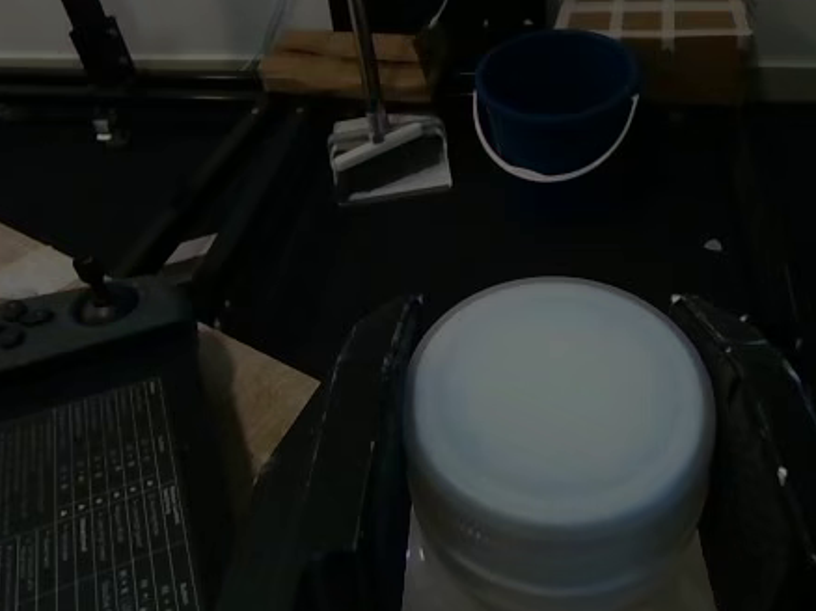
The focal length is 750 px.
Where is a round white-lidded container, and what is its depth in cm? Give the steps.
Pixel: (561, 399)
Endpoints: (408, 448), (710, 448)
Apparent size = 710 - 408 = 302 px
Actual size: about 3.1 cm
Distance = focal length * actual size / apparent size = 750 * 3.1 / 302 = 7.7 cm
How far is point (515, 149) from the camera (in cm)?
116.7
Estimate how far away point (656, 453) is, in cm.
7.6
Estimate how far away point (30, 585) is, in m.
0.235
